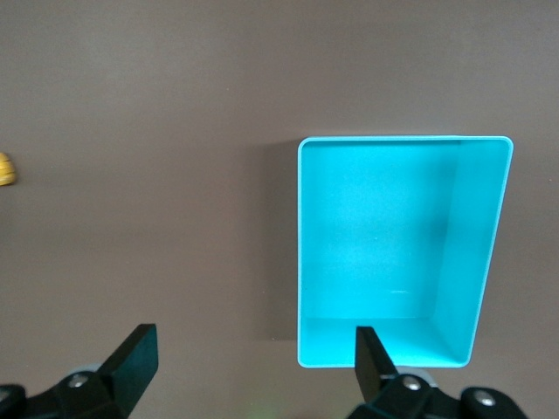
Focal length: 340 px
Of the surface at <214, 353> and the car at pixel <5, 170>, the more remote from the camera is the surface at <214, 353>.
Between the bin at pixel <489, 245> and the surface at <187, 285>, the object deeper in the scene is the surface at <187, 285>.
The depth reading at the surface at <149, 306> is 0.565 m.
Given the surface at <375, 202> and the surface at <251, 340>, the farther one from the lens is the surface at <251, 340>.
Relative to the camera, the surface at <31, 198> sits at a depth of 0.512 m.
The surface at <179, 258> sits 0.538 m from the camera.
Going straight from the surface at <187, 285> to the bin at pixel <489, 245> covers 0.441 m.
